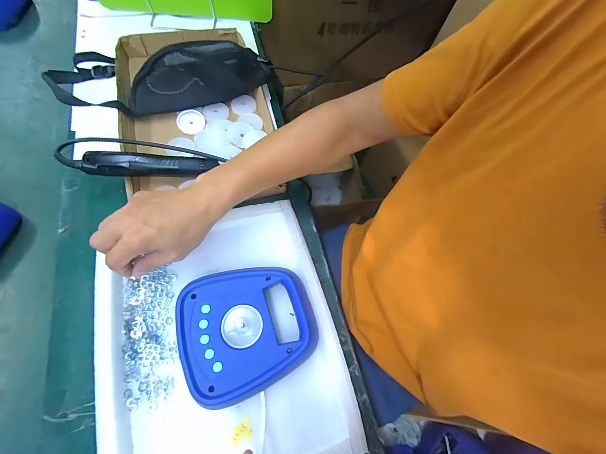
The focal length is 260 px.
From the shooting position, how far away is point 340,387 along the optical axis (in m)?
0.35

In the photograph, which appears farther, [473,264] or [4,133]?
[4,133]

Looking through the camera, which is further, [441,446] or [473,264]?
[441,446]

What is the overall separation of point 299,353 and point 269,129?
395mm

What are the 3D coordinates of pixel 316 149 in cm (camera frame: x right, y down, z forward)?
(2.0, -11.3, 38.2)

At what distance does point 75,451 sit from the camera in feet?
1.04

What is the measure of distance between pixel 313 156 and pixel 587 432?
401 millimetres

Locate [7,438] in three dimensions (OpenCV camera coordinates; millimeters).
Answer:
(-355, 255, 314)

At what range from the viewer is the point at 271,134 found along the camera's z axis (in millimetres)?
383

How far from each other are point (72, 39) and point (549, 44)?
875 millimetres

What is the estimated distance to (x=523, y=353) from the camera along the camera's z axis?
0.820ft

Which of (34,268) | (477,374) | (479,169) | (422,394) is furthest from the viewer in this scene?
(422,394)

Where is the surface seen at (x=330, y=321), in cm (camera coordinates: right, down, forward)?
(3.9, 13.2, 36.7)

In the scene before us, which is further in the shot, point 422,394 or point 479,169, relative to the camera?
point 422,394

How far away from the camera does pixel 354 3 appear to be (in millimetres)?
814

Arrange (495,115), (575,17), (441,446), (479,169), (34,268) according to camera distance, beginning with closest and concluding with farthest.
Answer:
(575,17), (495,115), (479,169), (34,268), (441,446)

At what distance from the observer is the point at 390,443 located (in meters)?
0.72

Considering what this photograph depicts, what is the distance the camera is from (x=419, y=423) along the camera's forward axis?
74.7cm

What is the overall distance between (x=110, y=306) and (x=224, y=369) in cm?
19.0

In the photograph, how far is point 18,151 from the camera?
0.47 meters

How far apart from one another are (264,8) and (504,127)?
80.6cm

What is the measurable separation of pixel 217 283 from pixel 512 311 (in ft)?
1.09

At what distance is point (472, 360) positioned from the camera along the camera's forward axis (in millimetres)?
319
